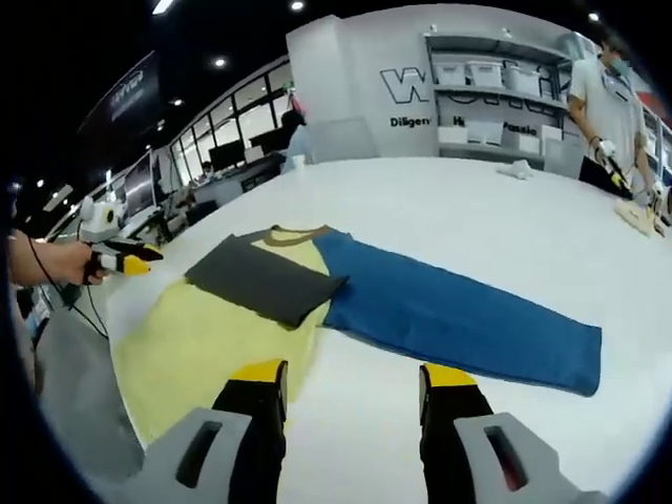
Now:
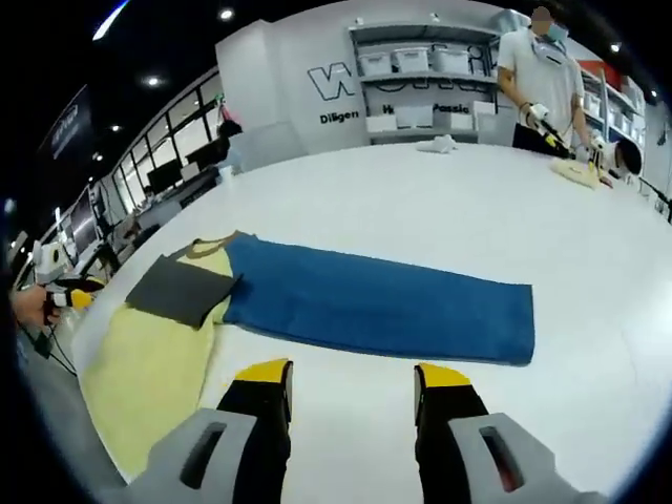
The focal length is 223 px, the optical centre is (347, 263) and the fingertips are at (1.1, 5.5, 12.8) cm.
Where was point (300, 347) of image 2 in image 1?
[417, 363]
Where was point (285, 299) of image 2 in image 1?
[394, 310]
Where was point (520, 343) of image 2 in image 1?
[588, 375]
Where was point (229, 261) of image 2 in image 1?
[322, 258]
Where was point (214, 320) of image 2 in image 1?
[316, 323]
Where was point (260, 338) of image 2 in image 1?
[371, 349]
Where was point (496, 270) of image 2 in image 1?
[569, 304]
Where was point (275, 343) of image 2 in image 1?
[388, 356]
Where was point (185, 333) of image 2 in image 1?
[270, 328]
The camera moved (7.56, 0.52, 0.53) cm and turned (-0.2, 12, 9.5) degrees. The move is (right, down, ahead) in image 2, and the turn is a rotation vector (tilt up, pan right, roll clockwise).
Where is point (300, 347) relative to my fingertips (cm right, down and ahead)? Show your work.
Match in image 1: (417, 363)
Lens distortion: too large to triangulate
Estimated depth ≈ 17.9 cm
Right of the camera ≈ -4.1 cm
Down from the camera ≈ 7.2 cm
Offset = (right, down, depth) − fingertips = (-4.1, 7.2, 17.9) − (1.1, 5.5, 12.8) = (-5.2, 1.7, 5.1) cm
Between the fingers? no
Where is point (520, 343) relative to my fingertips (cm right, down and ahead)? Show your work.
Match in image 1: (588, 375)
Lens distortion: too large to triangulate
Estimated depth ≈ 13.1 cm
Right of the camera ≈ 13.9 cm
Down from the camera ≈ 6.4 cm
Offset = (right, down, depth) − fingertips = (13.9, 6.4, 13.1) − (1.1, 5.5, 12.8) = (12.8, 0.9, 0.3) cm
Between the fingers? no
